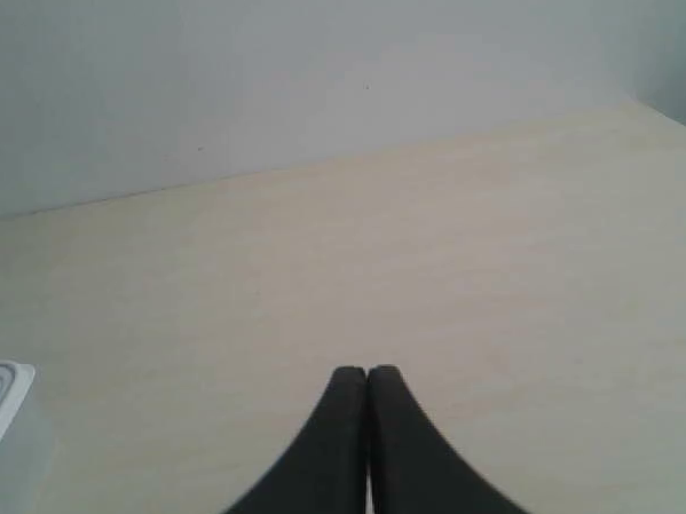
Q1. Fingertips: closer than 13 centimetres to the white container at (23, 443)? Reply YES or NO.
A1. NO.

